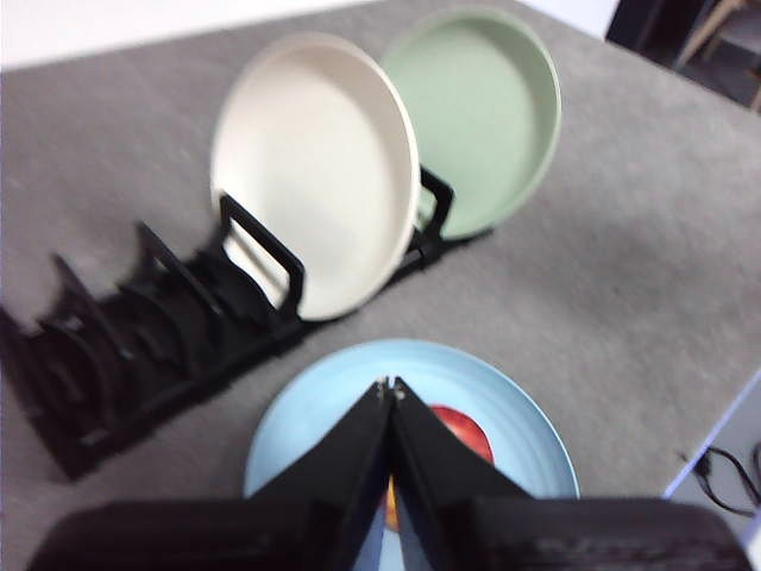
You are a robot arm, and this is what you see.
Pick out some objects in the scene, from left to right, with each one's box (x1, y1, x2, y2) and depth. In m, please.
- black dish rack: [0, 168, 468, 479]; 0.349 m
- white plate: [210, 33, 420, 320]; 0.413 m
- light blue plate: [244, 340, 579, 571]; 0.363 m
- green plate: [383, 8, 561, 239]; 0.486 m

